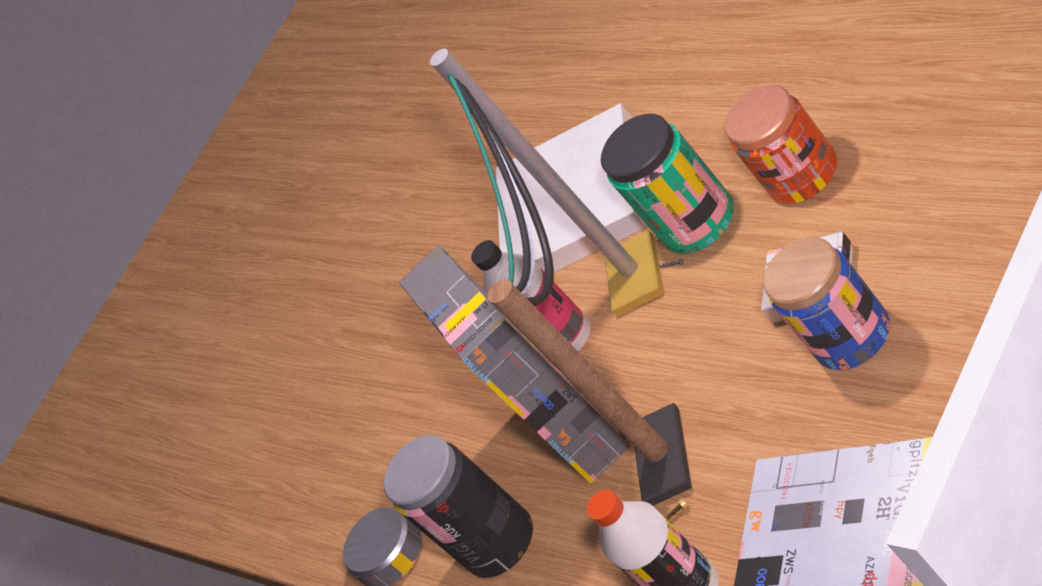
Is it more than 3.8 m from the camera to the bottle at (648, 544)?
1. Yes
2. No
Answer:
2
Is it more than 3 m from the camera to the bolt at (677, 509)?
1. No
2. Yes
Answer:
1
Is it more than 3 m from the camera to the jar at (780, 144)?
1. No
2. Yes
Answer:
1
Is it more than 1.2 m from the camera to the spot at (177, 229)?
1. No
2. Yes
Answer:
2
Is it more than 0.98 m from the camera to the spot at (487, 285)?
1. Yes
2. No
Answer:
1
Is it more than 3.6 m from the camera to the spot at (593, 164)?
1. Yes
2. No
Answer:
2
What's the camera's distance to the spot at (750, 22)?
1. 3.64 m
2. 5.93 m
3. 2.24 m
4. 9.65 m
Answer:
3
